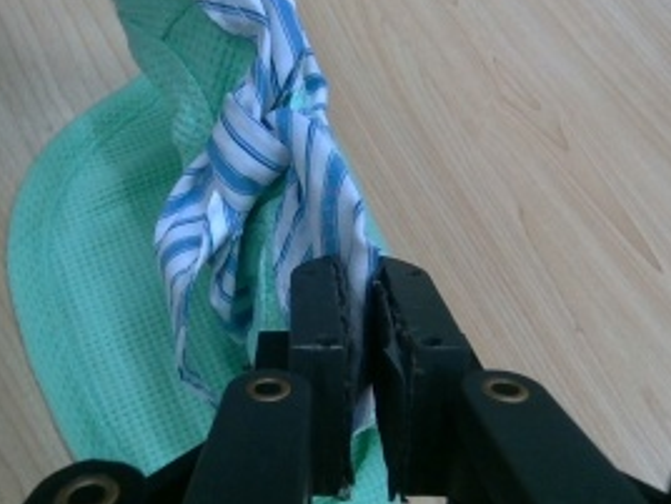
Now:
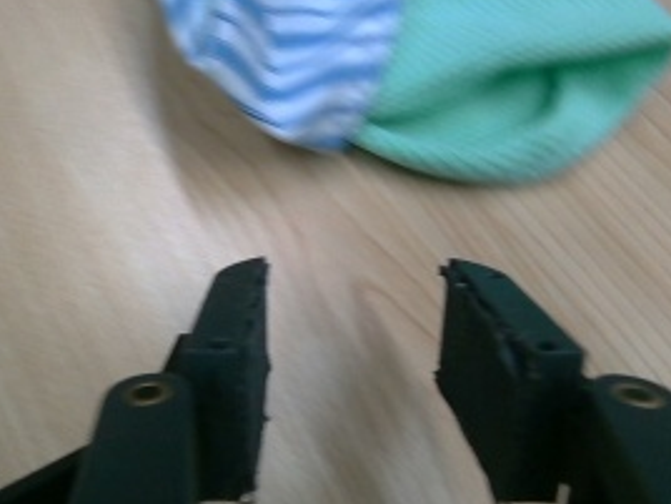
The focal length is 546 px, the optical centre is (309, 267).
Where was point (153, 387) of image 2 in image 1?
on the gripper
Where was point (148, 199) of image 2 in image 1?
out of view
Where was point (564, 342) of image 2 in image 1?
on the gripper
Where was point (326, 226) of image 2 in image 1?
out of view
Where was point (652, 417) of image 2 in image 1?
on the gripper
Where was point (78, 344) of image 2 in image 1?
out of view
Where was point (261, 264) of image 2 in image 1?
on the gripper
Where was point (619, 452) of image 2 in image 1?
on the gripper
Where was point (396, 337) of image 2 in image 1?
out of view
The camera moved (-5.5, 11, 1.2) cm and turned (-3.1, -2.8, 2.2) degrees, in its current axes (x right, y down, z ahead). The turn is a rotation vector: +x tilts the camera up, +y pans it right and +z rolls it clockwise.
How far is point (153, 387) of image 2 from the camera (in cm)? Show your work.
Same point in image 1: it moves with the camera, so can't triangulate
Depth by eye ≈ 6.8 cm
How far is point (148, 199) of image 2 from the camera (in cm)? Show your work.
Same point in image 1: out of view, so can't triangulate
Depth by eye ≈ 12.6 cm
